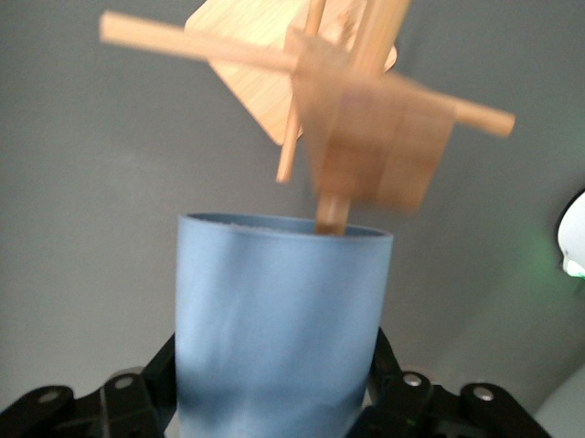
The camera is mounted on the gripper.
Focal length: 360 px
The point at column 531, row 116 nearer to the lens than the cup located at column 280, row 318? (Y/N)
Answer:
N
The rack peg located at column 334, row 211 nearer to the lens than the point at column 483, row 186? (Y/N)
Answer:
Y
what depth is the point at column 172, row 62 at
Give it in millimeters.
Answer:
371 millimeters
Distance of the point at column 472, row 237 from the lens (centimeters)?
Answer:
50 centimeters
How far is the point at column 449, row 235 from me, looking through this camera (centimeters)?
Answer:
50 centimeters
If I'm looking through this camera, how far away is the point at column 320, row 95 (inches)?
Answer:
4 inches
